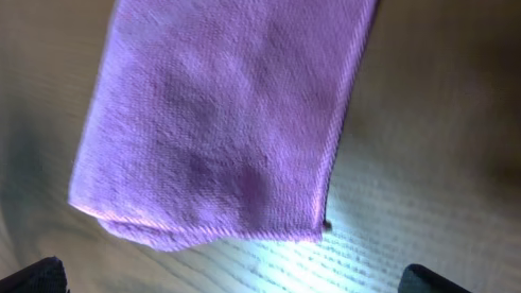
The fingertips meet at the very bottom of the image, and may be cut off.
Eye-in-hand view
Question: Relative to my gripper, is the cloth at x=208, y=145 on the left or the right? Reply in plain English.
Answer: Going by the photo, left.

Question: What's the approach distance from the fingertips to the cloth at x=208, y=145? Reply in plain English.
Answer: Roughly 7.2 cm ahead of the tips.

